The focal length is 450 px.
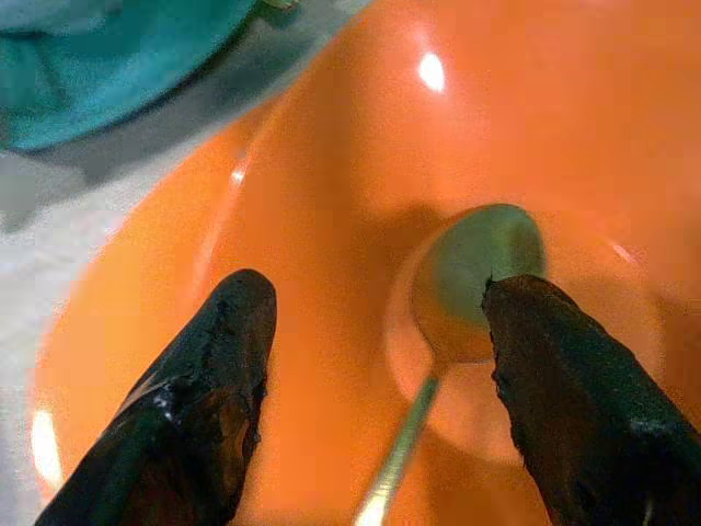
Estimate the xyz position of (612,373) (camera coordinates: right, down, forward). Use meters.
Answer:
(0.038, 0.017, 0.064)

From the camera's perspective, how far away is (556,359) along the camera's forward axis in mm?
70

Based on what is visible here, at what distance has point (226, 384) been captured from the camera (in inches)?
2.66

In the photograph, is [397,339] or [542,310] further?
[397,339]

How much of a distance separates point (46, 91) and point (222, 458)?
246mm

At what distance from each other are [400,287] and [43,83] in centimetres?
22.0

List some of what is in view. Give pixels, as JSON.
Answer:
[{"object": "green-bowled metal spoon", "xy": [459, 285]}, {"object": "shallow orange bowl", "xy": [362, 196]}]

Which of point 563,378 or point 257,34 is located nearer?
point 563,378

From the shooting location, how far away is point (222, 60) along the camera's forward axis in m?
0.229

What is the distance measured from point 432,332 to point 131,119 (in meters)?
0.189

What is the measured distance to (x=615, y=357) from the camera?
0.065 m

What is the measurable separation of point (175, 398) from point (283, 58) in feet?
0.663

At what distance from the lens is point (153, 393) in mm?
61

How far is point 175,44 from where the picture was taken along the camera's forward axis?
0.227m

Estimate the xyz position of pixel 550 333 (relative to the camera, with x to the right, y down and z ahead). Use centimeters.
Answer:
(3.3, 1.3, 7.3)

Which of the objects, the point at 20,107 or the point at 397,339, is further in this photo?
the point at 20,107

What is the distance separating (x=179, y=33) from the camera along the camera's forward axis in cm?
22.9

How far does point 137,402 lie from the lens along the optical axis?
0.197 feet
